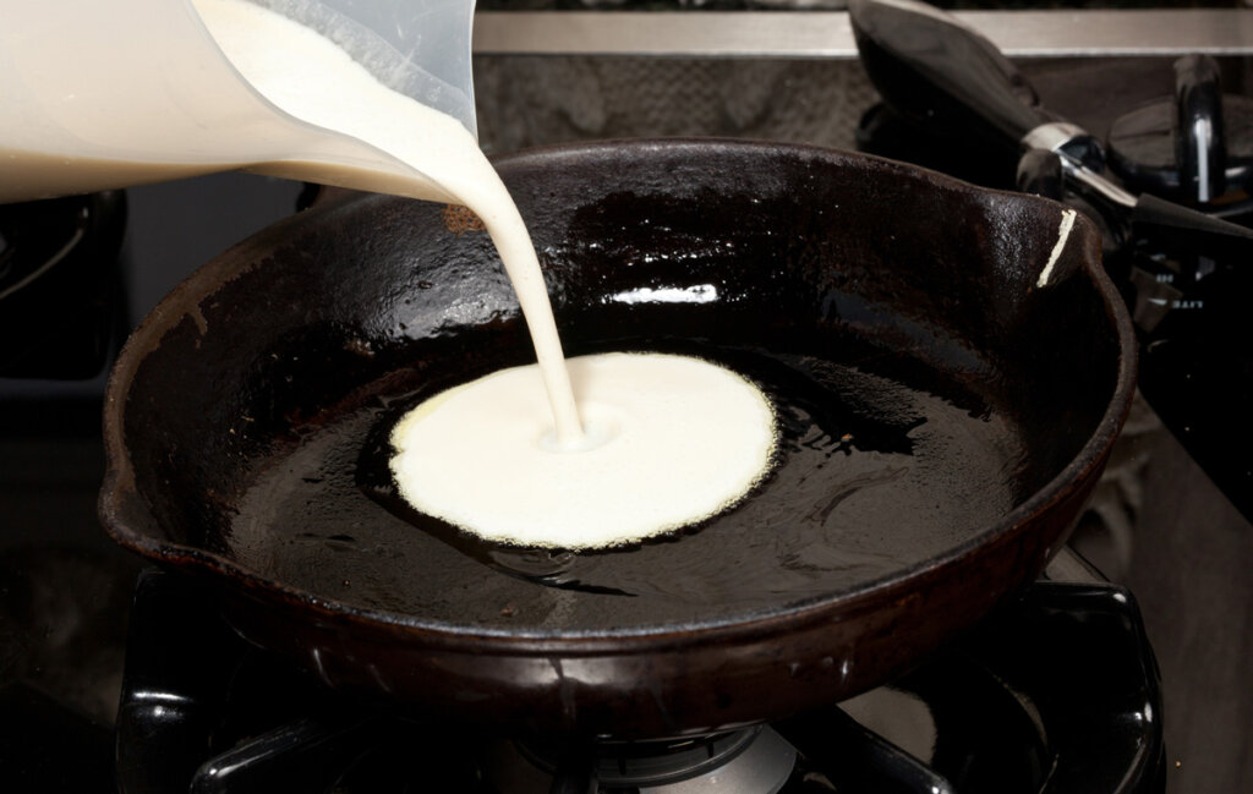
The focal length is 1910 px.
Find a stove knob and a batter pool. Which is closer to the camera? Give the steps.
Stove knob: pixel (1199, 129), depth ~ 58.3 cm
Batter pool: pixel (597, 481), depth ~ 51.0 cm
Comparison: 51.0 < 58.3
Closer to the camera: batter pool
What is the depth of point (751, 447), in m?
0.524
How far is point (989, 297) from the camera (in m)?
0.535
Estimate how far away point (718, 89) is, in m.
0.740
